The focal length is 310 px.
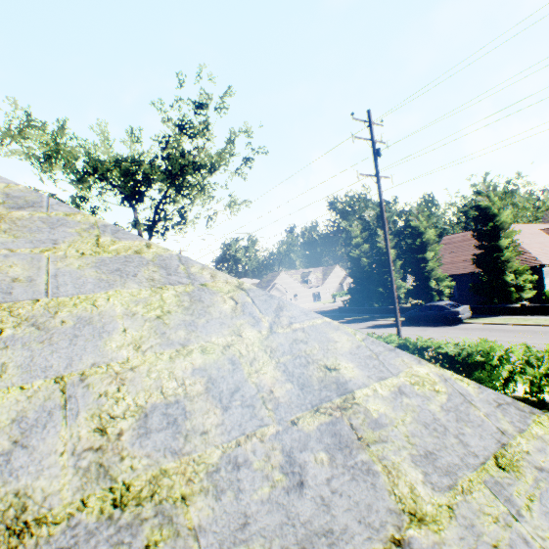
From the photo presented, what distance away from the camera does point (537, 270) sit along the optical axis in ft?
79.7

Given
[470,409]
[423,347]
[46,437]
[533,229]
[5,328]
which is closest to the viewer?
[46,437]

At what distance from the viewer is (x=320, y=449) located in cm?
84

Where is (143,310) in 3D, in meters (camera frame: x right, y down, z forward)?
(-0.47, 0.13, 1.15)

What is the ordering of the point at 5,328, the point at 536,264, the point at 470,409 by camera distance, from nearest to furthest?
the point at 5,328
the point at 470,409
the point at 536,264

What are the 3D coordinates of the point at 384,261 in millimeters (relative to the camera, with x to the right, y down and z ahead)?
(12054, -1310, 33726)

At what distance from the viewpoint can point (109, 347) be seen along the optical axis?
3.23ft

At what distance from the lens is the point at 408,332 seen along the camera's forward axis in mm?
22098

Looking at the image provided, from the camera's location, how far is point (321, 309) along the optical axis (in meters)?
48.9

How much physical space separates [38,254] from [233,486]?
117 centimetres

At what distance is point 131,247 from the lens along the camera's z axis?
58.7 inches

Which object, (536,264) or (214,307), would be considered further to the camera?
(536,264)

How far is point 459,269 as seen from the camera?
29.9m

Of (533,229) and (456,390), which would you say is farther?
(533,229)

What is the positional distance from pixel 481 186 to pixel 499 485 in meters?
30.3

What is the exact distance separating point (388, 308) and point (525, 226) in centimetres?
1823

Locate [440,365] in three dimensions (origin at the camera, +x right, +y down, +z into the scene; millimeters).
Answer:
(5797, 3184, 10530)

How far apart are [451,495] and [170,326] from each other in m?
0.98

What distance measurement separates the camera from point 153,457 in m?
0.74

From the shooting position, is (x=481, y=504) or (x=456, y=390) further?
(x=456, y=390)

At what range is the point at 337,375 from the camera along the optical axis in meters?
1.08

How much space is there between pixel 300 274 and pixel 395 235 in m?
37.0

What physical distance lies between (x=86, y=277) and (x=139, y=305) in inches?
10.3
